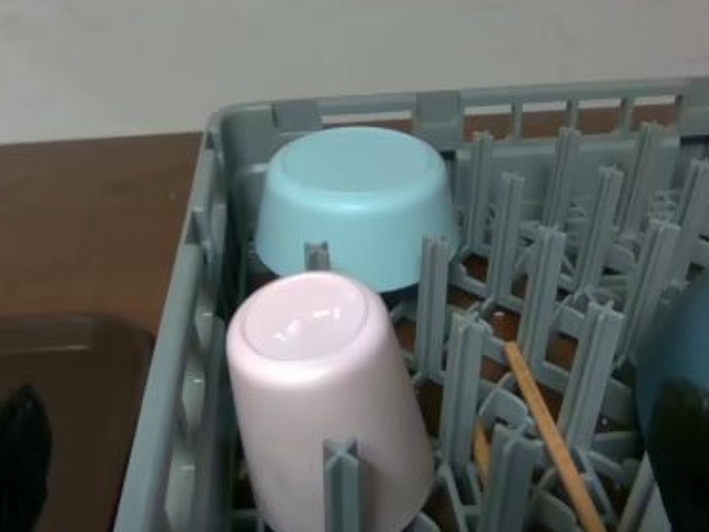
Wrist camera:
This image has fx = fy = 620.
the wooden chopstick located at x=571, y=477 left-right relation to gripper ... Right.
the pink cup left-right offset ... 0.4 centimetres left.
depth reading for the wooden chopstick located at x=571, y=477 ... 25.0 centimetres.
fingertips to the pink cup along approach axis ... 8.0 centimetres.
